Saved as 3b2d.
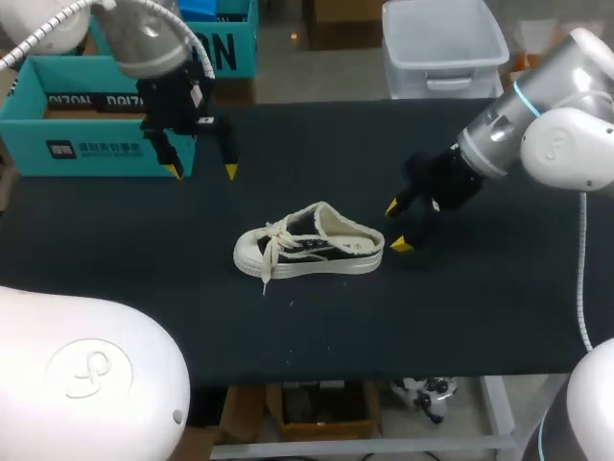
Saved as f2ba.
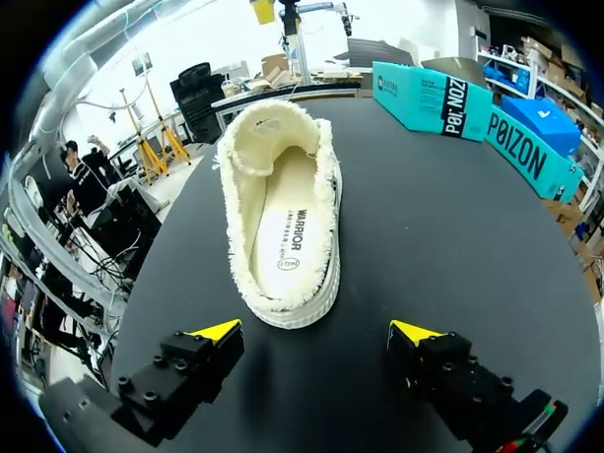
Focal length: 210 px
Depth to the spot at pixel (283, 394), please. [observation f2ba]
I'd estimate 10.9 cm.

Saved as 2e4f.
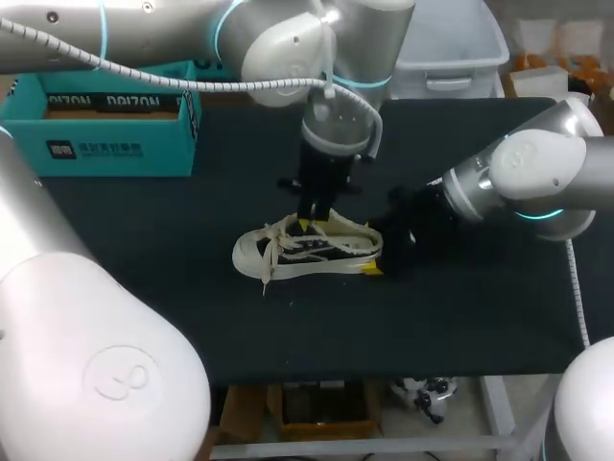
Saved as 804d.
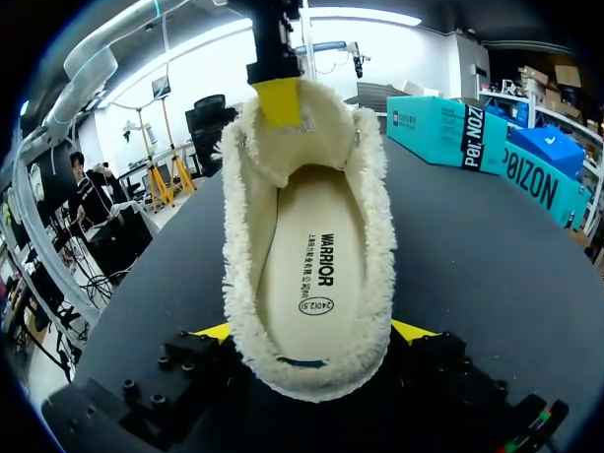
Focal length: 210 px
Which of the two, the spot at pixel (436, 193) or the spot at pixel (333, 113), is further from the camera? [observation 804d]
The spot at pixel (436, 193) is more distant.

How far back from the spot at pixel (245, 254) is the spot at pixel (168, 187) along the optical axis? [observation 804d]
Something like 272.8 cm.

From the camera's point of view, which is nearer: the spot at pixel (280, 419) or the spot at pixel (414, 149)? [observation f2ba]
The spot at pixel (280, 419) is nearer the lens.

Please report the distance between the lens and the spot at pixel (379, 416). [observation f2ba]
The spot at pixel (379, 416) sits about 8.6 cm away.

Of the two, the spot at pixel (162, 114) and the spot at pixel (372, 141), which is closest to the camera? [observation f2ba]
The spot at pixel (372, 141) is closer.

